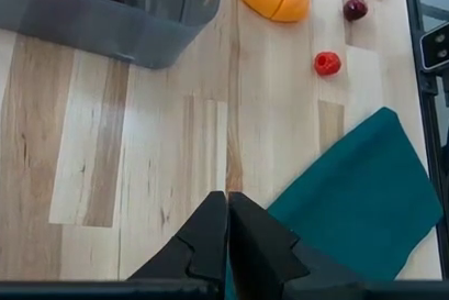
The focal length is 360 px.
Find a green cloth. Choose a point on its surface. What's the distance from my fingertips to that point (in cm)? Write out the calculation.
Where the fingertips would meet: at (233, 210), depth ≈ 11.0 cm
Green cloth: at (359, 207), depth ≈ 32.3 cm
Forward = object depth − fingertip depth = 32.3 − 11.0 = 21.3 cm
Right of the fingertips ≈ 13.5 cm
Down from the fingertips ≈ 3.4 cm
Straight-line distance = √(forward² + right² + down²) = √(21.3² + 13.5² + 3.4²) = 25.4 cm
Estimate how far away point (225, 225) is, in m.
0.081
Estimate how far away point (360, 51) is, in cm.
38.3
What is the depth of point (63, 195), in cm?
25.5
